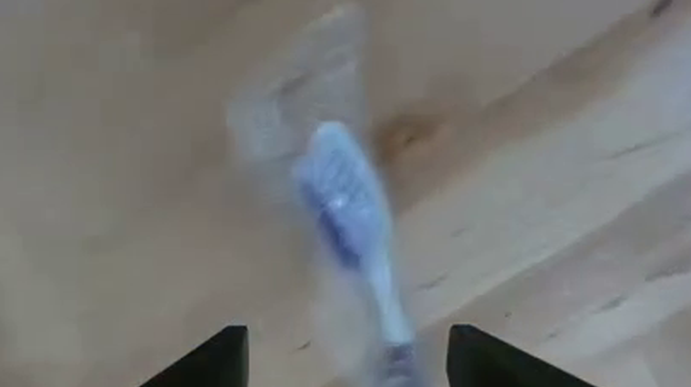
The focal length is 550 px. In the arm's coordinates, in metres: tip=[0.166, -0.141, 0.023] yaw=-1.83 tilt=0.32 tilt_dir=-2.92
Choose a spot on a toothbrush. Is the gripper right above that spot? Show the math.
Toothbrush: pixel (367, 277)
Where the gripper would land: (316, 252)
Gap right in the picture ≈ 0.014 m
Gap up in the picture ≈ -0.009 m
Picture right, in the arm's axes = (cos(yaw), sin(yaw)) = (cos(-1.83), sin(-1.83)) = (-0.256, -0.967)
Picture up, in the arm's axes = (-sin(yaw), cos(yaw)) = (0.967, -0.256)
Move = gap right × picture right + gap up × picture up = 0.014 × (-0.256, -0.967) + (-0.009) × (0.967, -0.256) = (-0.012, -0.011) m
New position = tip + move = (0.166, -0.141) + (-0.012, -0.011) = (0.154, -0.152) m
Length of the move = √((-0.012)² + (-0.011)²) = 0.016 m
Lined up (within 0.02 m)? 0.016 < 0.02, so yes
